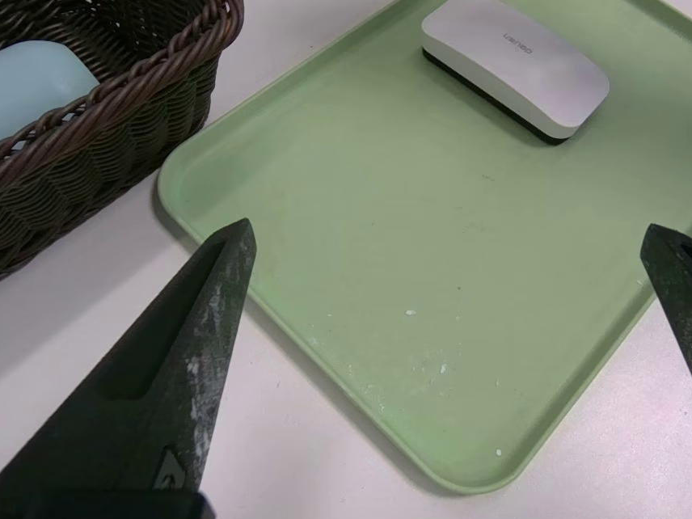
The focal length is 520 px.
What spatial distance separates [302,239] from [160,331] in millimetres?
227

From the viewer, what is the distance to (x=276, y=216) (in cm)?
32.1

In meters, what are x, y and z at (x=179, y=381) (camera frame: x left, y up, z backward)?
(0.025, -0.019, -0.083)

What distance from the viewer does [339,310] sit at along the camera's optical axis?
11.58 inches

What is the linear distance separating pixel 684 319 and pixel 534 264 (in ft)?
0.684

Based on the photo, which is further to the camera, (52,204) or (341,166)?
(341,166)

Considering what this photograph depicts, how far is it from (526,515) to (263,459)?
0.133 metres

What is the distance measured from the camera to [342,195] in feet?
1.067

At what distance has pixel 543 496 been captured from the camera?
9.85 inches

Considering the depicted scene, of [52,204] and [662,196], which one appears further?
[662,196]

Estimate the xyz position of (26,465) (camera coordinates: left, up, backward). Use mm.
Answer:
(38, -25, -68)

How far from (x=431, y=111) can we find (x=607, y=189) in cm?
12.7

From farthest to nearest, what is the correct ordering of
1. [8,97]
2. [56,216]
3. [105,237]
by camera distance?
1. [105,237]
2. [56,216]
3. [8,97]

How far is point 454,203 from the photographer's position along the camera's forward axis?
12.56 inches

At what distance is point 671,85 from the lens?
35.3 centimetres

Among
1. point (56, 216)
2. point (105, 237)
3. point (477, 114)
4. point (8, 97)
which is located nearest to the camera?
point (8, 97)

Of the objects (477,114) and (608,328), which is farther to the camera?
(477,114)

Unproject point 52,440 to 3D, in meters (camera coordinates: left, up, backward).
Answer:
(0.037, -0.023, -0.071)

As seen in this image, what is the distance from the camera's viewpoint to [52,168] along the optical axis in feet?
0.831

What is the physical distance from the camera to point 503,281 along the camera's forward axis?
0.973ft

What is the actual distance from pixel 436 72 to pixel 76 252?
0.257m

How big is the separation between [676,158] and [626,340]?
0.459ft

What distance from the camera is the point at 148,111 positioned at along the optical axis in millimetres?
268
